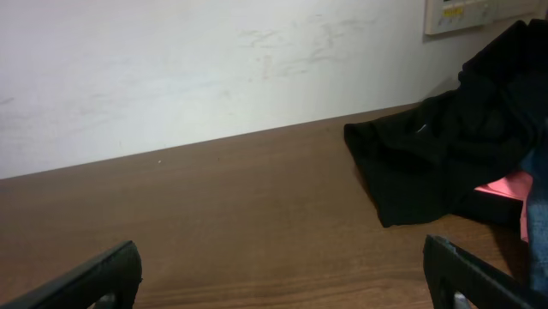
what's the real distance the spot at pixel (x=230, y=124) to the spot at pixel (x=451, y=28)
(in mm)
It comes to 493 mm.

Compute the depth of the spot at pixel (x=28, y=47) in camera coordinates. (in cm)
It's about 53.4 cm away.

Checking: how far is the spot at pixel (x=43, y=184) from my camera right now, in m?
It's 0.587 m away.

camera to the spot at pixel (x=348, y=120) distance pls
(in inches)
I'd estimate 23.6 in.

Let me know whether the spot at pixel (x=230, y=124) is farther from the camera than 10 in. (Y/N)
Y

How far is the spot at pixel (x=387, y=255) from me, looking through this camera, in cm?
29.0 cm or so.

